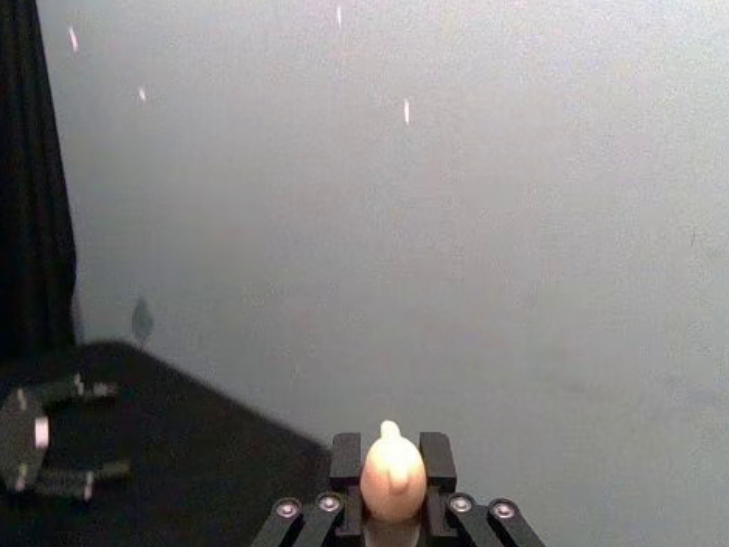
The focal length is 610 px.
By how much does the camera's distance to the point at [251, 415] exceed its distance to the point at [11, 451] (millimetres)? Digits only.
312
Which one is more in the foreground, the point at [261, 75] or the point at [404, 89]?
point at [404, 89]
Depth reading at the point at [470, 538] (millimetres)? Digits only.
127
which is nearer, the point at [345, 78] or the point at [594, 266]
point at [594, 266]
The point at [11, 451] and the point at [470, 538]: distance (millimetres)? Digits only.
393
